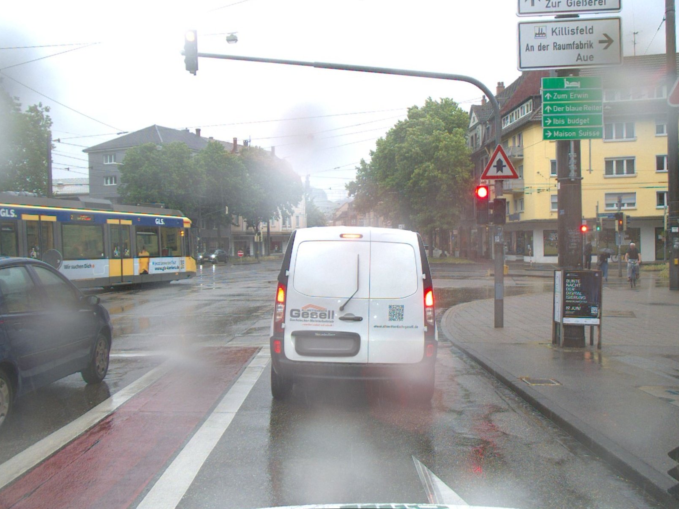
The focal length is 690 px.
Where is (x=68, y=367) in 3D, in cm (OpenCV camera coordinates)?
(-284, 113, 729)

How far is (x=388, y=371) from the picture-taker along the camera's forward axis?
6766 mm

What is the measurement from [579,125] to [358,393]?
6770mm

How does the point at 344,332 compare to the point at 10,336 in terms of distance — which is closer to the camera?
the point at 10,336

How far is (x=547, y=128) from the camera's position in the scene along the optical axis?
37.4ft

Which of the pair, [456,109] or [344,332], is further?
[456,109]

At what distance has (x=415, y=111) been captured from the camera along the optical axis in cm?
1195

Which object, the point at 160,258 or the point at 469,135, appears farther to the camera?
the point at 160,258

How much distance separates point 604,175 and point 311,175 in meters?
6.53

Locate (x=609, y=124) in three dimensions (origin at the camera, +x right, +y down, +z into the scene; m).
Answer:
(4.53, -2.07, 11.37)

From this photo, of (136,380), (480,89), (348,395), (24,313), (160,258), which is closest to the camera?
(24,313)

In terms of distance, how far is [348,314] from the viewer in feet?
22.4

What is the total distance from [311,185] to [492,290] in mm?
2063

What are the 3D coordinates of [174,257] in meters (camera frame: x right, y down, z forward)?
(-7.29, 0.13, 30.51)

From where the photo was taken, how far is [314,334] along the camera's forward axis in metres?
6.88

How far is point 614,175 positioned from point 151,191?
69.7 meters

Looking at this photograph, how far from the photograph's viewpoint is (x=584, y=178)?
11.5 m

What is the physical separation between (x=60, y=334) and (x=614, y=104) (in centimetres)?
916

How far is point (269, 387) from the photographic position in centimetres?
678

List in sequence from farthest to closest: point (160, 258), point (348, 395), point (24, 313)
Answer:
point (160, 258), point (348, 395), point (24, 313)

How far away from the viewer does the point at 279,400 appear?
675 cm

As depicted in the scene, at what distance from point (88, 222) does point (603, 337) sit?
19.6 m

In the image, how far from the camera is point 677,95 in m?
3.76
